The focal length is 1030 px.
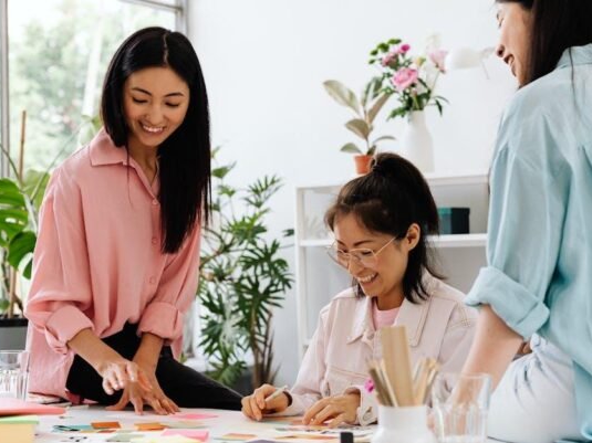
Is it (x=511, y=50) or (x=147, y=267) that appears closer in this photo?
(x=511, y=50)

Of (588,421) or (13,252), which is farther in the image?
(13,252)

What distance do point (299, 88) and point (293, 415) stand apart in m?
3.14

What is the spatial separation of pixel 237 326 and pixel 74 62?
1556mm

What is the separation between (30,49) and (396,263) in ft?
10.4

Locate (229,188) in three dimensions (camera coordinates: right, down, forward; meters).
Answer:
(-0.32, -0.16, 5.02)

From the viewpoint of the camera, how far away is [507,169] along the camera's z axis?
1.49 m

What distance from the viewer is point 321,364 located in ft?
7.54

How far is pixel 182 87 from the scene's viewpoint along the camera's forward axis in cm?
246

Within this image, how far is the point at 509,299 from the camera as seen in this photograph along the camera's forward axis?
1.44 metres

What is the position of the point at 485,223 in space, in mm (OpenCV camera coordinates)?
(798, 9, 4321)

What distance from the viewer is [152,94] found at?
240 centimetres

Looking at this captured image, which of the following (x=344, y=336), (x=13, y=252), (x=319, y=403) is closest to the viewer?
(x=319, y=403)

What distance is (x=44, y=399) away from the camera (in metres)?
2.39

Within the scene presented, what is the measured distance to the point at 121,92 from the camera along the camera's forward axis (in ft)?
7.94

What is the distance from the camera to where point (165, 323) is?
2.46m

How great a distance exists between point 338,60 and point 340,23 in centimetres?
17

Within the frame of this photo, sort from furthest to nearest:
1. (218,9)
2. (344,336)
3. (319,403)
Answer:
(218,9) → (344,336) → (319,403)

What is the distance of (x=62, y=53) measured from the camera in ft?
16.6

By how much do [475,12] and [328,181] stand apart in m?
0.98

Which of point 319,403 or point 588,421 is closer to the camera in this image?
point 588,421

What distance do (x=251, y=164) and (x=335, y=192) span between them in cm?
74

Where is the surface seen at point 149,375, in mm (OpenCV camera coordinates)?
(-334, 352, 2367)
